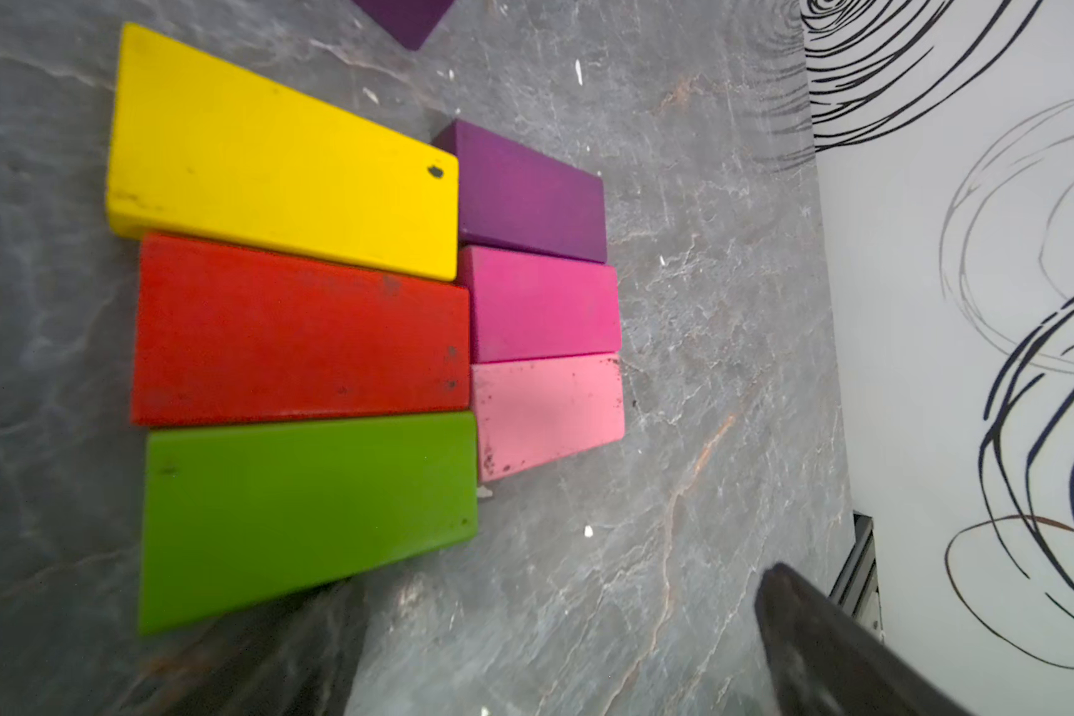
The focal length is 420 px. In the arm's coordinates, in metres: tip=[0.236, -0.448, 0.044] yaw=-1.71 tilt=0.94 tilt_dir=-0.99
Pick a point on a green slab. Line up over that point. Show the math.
Green slab: pixel (289, 506)
Spot straight below the gripper: (471, 543)
Error right in the image ≈ -0.048 m
Error up in the image ≈ 0.020 m
Image right, in the arm's axes = (cos(yaw), sin(yaw)) = (cos(-1.71), sin(-1.71)) = (-0.139, -0.990)
Image up, in the arm's axes = (-sin(yaw), cos(yaw)) = (0.990, -0.139)
Move = error right × image right + error up × image up = -0.048 × (-0.139, -0.990) + 0.020 × (0.990, -0.139) = (0.026, 0.045) m
Target = tip + move = (0.236, -0.448) + (0.026, 0.045) = (0.262, -0.403) m
Distance to move = √(0.026² + 0.045²) = 0.052 m
Lined up before moving (within 0.02 m)? 0.052 ≥ 0.02, so no
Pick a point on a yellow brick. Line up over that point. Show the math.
Yellow brick: pixel (239, 162)
Spot straight below the gripper: (471, 543)
Error right in the image ≈ -0.060 m
Error up in the image ≈ 0.079 m
Image right, in the arm's axes = (cos(yaw), sin(yaw)) = (cos(-1.71), sin(-1.71)) = (-0.139, -0.990)
Image up, in the arm's axes = (-sin(yaw), cos(yaw)) = (0.990, -0.139)
Move = error right × image right + error up × image up = -0.060 × (-0.139, -0.990) + 0.079 × (0.990, -0.139) = (0.087, 0.048) m
Target = tip + move = (0.236, -0.448) + (0.087, 0.048) = (0.323, -0.400) m
Distance to move = √(0.087² + 0.048²) = 0.099 m
Lined up before moving (within 0.02 m)? 0.099 ≥ 0.02, so no
